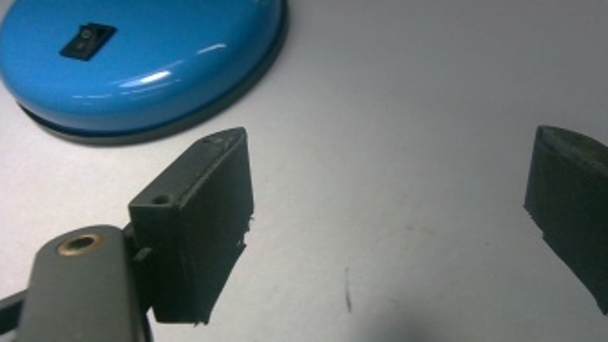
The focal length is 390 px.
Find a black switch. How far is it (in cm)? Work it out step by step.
Pixel: (87, 40)
Edges: (71, 56), (103, 24)
Span in pixels = √((103 − 71)² + (56 − 24)²) = 45 px
Actual span ≈ 2.0 cm
Distance = focal length × actual span ÷ span in pixels = 390 × 2.0 ÷ 45 = 17.3 cm
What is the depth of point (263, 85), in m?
0.18
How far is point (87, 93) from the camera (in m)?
0.16
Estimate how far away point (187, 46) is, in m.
0.17
